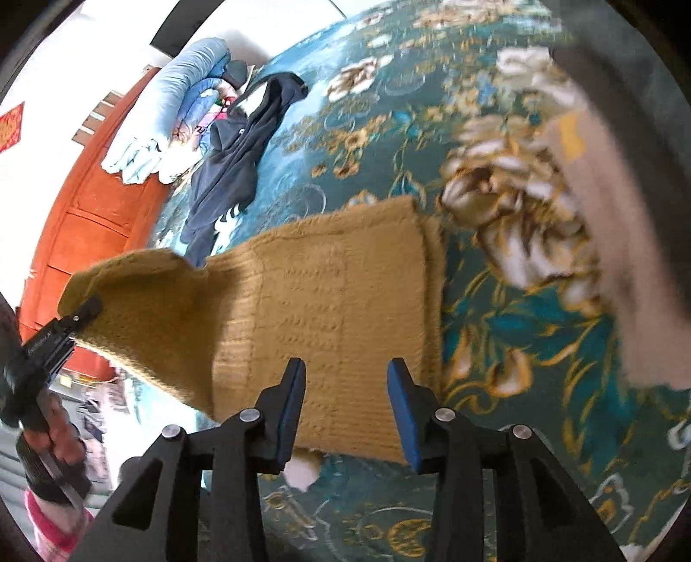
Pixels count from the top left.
The difference in camera distance, the surface at x=413, y=521 minus the surface at x=297, y=365, is 0.038 m.
Between the surface at x=188, y=95 and the surface at x=460, y=273, the one lying at greater depth is the surface at x=188, y=95.
Seen from the camera, the surface at x=248, y=203 lies at a depth of 0.442 m.
A string stretched from the surface at x=297, y=365 to the surface at x=188, y=95 would measure 1.249 m.
In this image, the depth of the surface at x=248, y=347 is roughly 0.267 m.
